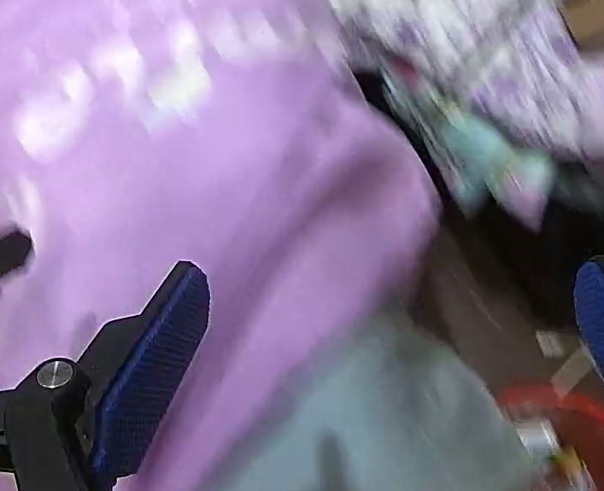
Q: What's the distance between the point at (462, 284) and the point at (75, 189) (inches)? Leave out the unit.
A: 23.6
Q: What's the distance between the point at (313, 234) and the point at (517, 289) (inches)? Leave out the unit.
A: 22.4
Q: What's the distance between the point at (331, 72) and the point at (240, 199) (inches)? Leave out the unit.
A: 4.1
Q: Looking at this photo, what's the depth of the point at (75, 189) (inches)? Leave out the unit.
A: 9.6
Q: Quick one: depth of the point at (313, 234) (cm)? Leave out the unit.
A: 22.3
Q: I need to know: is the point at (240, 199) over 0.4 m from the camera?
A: No
